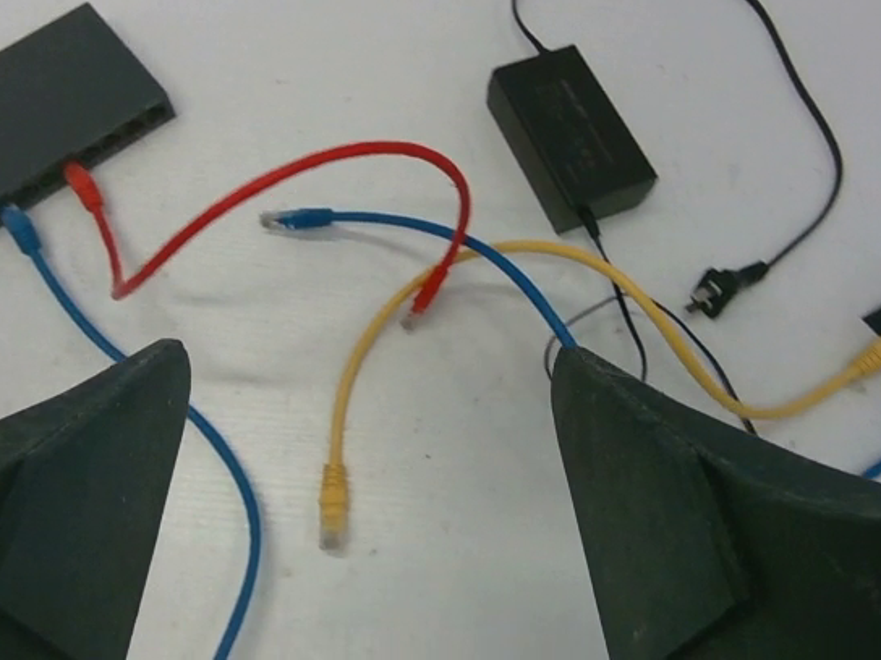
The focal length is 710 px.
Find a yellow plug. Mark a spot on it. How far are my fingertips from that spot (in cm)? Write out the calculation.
Where the fingertips would meet: at (367, 357), depth: about 14.9 cm
Yellow plug: at (337, 474), depth: about 36.1 cm
Ahead = object depth - fingertip depth = 36.1 - 14.9 = 21.2 cm
Right of the fingertips: about -2.0 cm
Down from the fingertips: about 8.7 cm
Straight-line distance = sqrt(ahead^2 + right^2 + down^2) = sqrt(21.2^2 + (-2.0)^2 + 8.7^2) = 23.0 cm
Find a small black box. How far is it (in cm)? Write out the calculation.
Location: (590, 173)
Edge pixels: (528, 59), (611, 215)
Apparent size = sqrt((611 - 528)^2 + (215 - 59)^2) = 177 px
True size: about 10.9 cm
Depth = focal length * true size / apparent size = 710 * 10.9 / 177 = 43.7 cm
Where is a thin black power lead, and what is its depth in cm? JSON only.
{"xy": [723, 283], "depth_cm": 38.8}
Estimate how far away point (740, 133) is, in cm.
45.5
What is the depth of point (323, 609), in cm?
34.1
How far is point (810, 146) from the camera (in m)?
0.451
